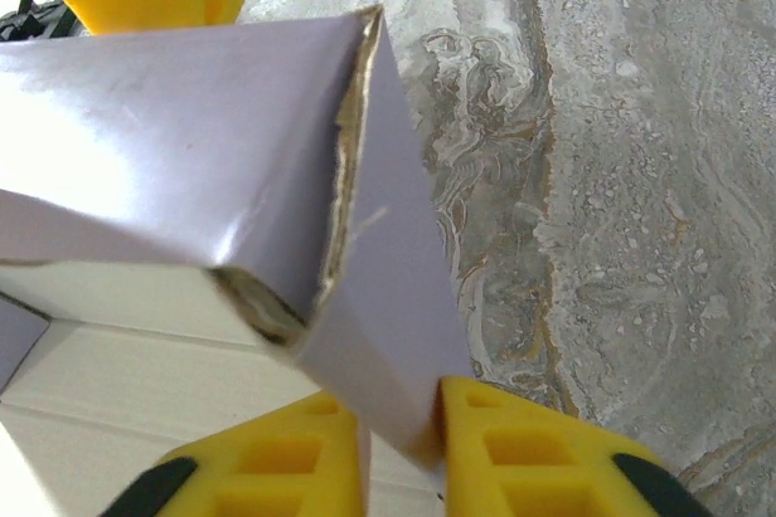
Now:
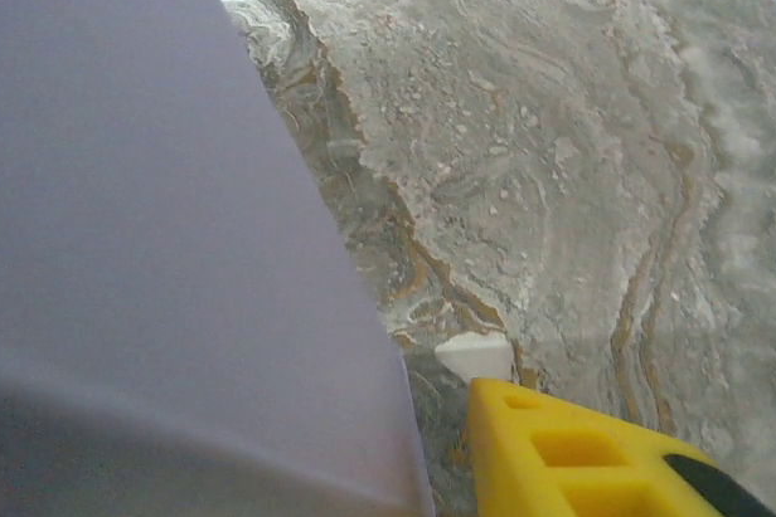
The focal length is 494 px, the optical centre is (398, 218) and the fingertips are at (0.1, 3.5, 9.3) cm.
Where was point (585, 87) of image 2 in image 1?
[773, 257]
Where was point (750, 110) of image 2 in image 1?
out of view
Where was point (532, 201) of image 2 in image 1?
[658, 340]
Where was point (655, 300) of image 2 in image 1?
[719, 482]
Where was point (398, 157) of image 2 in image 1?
[566, 243]
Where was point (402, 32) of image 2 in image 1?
[627, 123]
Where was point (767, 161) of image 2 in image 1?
out of view
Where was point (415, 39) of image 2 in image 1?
[635, 135]
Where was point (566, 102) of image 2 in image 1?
[745, 264]
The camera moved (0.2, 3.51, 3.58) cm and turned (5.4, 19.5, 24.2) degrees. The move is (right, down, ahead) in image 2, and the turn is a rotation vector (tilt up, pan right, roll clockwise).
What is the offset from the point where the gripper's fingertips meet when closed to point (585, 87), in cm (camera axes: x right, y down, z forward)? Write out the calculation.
In image 1: (773, 257)
Lens distortion: small
With the camera's turn undone = (773, 257) rotated by (-5.4, -19.5, -24.2) degrees = (554, 193)
Shift in y = 193 - 87 = 106 px
Pixels from centre = 193 - 218 = -25 px
Depth = (focal length * move down - pixels from centre * move ahead) / shift = (494 * 3.51 - (-25) * 3.58) / 106 = (1733.94 - (-89.5)) / 106 = 1823.44 / 106 = 17.2 cm
Right of the camera = (x - centre x) * depth / focal length = (585 - 398) * 17.2 / 494 = 6.5 cm
Down from the camera = (y - centre y) * depth / focal length = (87 - 218) * 17.2 / 494 = -4.6 cm
Offset = (right, down, depth) - fingertips = (6.5, -4.6, 17.2) - (0.1, 3.5, 9.3) = (6.4, -8.1, 7.9) cm
Is that point where the fingertips would close? no
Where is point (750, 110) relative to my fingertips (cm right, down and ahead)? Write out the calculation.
In image 1: out of view, so can't triangulate
Depth: about 15.5 cm
Right of the camera: about 11.2 cm
Down from the camera: about -3.4 cm
Offset = (right, down, depth) - fingertips = (11.2, -3.4, 15.5) - (0.1, 3.5, 9.3) = (11.1, -6.9, 6.2) cm
Is that point where the fingertips would close? no
